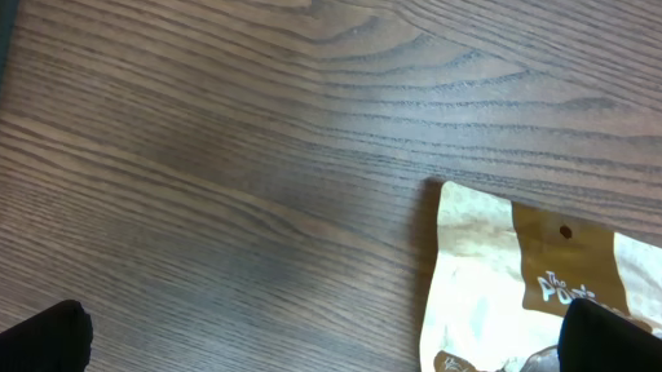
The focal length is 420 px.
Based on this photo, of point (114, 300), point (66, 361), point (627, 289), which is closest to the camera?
point (66, 361)

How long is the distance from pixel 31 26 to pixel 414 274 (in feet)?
0.902

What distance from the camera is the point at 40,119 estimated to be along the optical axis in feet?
0.803

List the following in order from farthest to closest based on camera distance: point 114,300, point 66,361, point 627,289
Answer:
point 114,300
point 627,289
point 66,361

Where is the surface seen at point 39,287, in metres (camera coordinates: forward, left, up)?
(0.259, 0.186, -0.065)

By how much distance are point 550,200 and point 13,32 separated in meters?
0.338

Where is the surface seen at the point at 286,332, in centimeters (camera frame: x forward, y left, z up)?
(26.8, 2.9, -9.3)

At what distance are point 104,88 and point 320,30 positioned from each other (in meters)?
0.133

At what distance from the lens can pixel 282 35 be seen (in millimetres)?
243

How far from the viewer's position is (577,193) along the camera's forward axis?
0.261 metres

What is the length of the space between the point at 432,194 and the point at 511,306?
0.248 feet

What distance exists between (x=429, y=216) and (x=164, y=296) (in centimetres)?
17.3

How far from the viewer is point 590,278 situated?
0.234 meters

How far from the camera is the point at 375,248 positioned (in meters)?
0.262

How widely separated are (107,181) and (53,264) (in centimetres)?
6.5

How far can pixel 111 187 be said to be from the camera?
9.91 inches

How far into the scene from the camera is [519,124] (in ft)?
0.833

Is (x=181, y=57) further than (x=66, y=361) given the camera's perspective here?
Yes

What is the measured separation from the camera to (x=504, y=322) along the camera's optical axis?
0.237 metres

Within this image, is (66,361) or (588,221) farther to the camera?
(588,221)

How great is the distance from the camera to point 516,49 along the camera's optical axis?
248 mm

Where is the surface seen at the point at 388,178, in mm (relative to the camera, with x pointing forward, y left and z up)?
(256, -34, 4)
